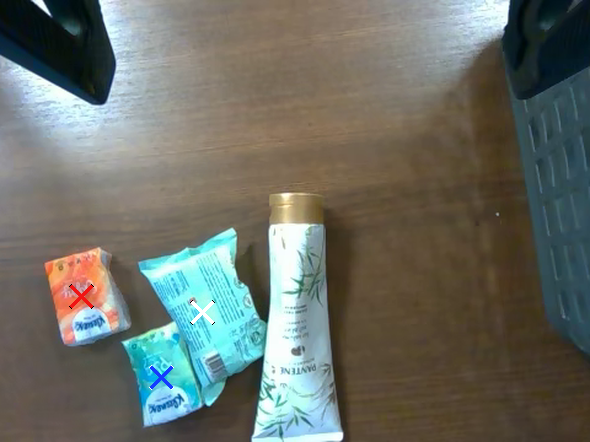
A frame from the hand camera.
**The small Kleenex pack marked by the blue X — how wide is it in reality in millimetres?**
About 44 mm

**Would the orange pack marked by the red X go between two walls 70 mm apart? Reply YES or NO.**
YES

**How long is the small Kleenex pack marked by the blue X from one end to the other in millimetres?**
About 72 mm

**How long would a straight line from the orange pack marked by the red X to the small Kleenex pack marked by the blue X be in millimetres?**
About 98 mm

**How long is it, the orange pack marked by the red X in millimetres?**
About 76 mm

